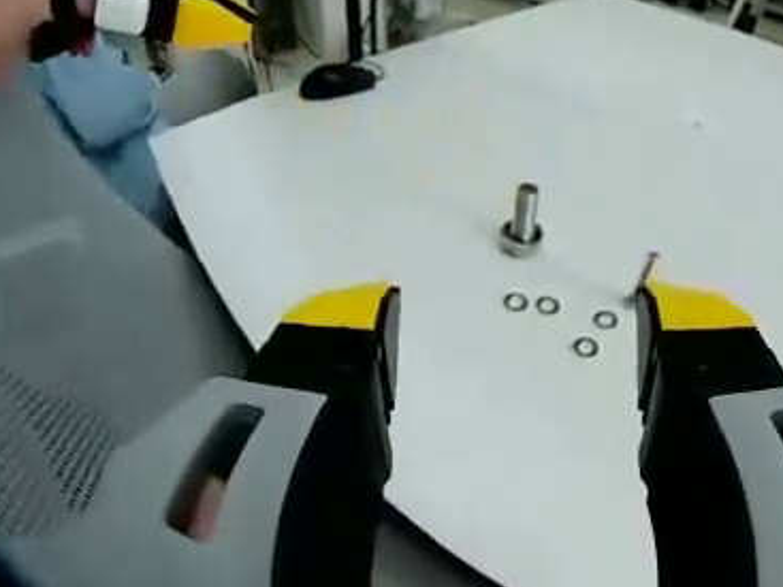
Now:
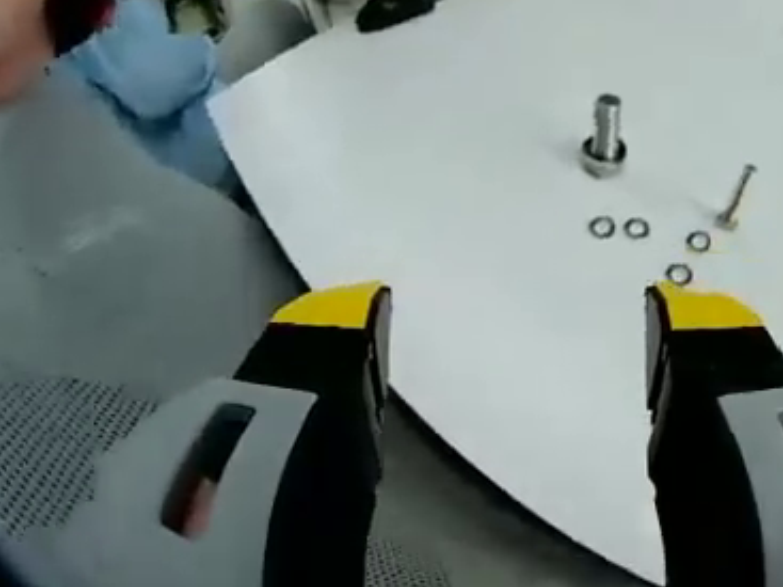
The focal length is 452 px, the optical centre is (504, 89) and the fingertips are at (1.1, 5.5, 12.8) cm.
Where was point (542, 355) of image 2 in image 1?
[459, 412]
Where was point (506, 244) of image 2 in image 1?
[427, 310]
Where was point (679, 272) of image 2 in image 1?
[585, 345]
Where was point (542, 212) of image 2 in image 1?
[461, 285]
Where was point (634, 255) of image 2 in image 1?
[545, 328]
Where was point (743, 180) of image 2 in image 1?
[648, 266]
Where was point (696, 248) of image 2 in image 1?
[602, 325]
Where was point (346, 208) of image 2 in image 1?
[280, 260]
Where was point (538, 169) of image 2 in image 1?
[459, 246]
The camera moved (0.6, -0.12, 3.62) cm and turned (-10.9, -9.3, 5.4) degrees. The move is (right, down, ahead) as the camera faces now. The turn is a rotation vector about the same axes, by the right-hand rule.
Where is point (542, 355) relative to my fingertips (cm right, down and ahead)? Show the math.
In image 1: (459, 412)
Lens distortion: too large to triangulate
Depth by eye ≈ 23.5 cm
Right of the camera ≈ 2.3 cm
Down from the camera ≈ 15.8 cm
From the fingertips = (right, down, depth) - fingertips = (2.3, 15.8, 23.5) - (1.1, 5.5, 12.8) = (1.2, 10.3, 10.7) cm
Between the fingers? no
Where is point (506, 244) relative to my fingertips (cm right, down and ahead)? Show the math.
In image 1: (427, 310)
Lens distortion: too large to triangulate
Depth by eye ≈ 30.5 cm
Right of the camera ≈ 0.2 cm
Down from the camera ≈ 10.9 cm
From the fingertips = (right, down, depth) - fingertips = (0.2, 10.9, 30.5) - (1.1, 5.5, 12.8) = (-0.9, 5.4, 17.7) cm
Between the fingers? no
